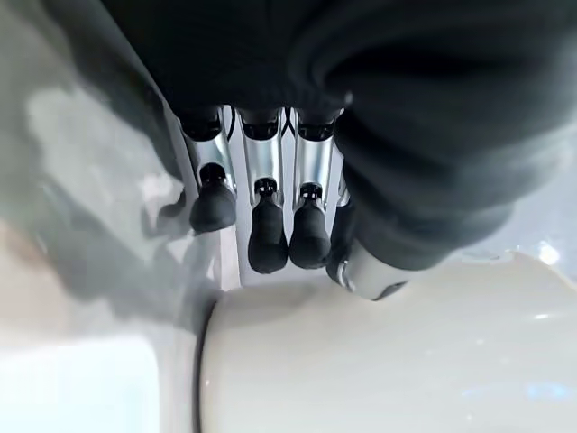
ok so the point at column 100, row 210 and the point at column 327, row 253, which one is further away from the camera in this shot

point at column 327, row 253

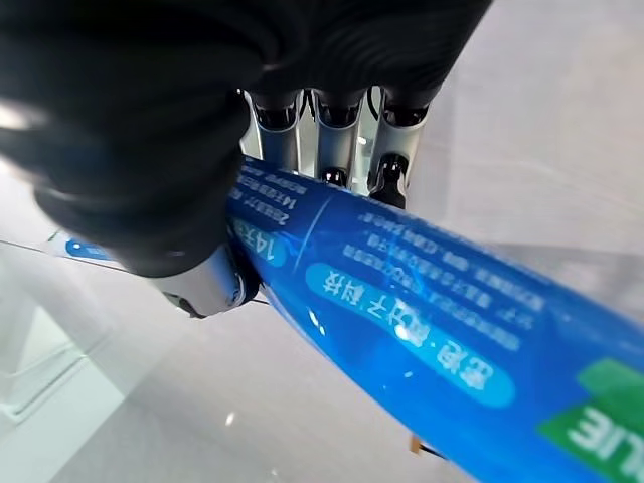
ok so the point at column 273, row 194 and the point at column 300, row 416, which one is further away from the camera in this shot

point at column 300, row 416

